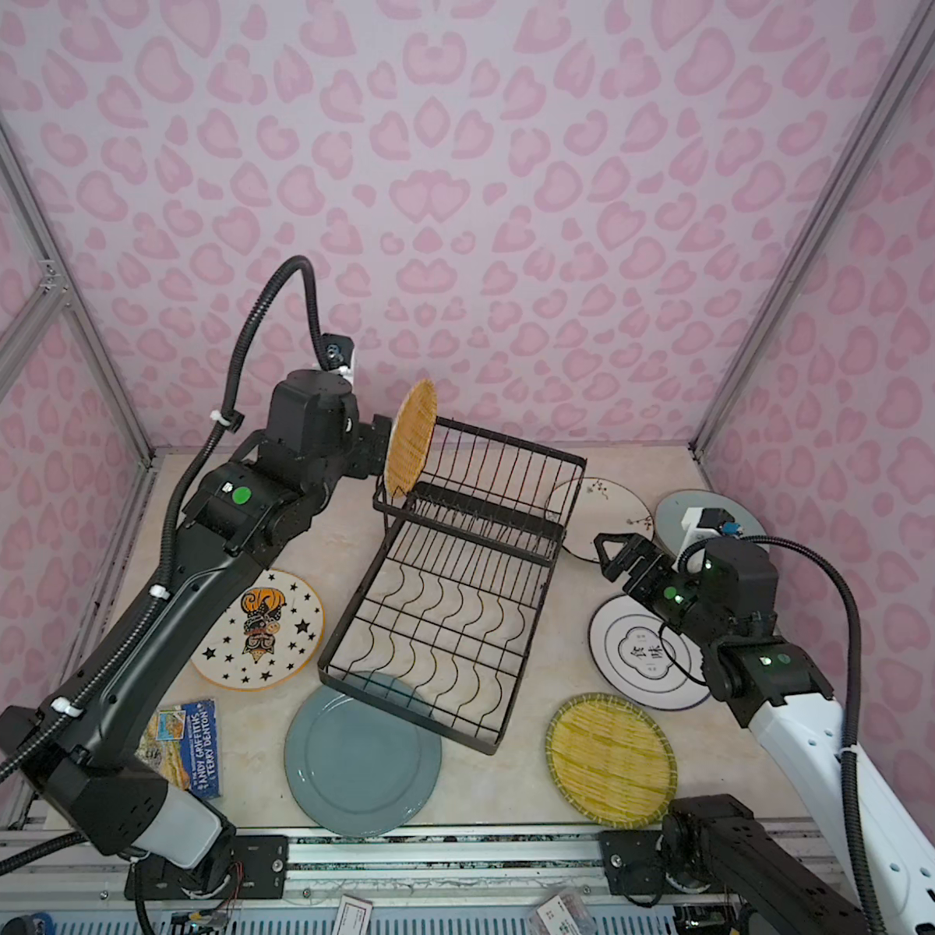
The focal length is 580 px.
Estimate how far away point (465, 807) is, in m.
0.80
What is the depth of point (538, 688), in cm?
89.9
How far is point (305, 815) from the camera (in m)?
0.78
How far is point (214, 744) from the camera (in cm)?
82.2
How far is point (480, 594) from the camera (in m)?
0.98
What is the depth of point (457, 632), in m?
0.94
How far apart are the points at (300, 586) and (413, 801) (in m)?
0.38
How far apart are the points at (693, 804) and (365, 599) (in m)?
0.53
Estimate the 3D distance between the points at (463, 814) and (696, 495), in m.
0.73
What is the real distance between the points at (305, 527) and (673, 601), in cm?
43.5
